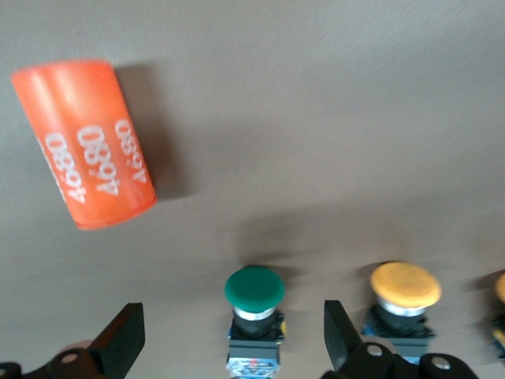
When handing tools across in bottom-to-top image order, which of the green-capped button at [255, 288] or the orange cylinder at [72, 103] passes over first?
the green-capped button
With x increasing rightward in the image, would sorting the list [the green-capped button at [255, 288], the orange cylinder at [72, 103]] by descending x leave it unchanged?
yes
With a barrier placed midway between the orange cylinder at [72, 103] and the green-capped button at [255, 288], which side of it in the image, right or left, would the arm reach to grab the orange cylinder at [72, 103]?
left
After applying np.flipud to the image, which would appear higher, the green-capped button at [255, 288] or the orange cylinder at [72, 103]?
the green-capped button
